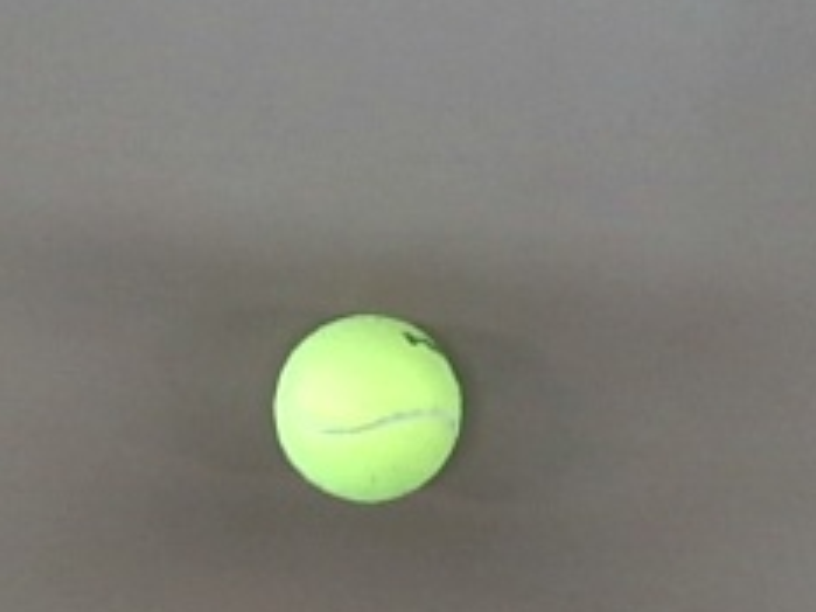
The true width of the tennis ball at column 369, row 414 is 2.7 inches.
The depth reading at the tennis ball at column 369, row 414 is 18.3 inches.
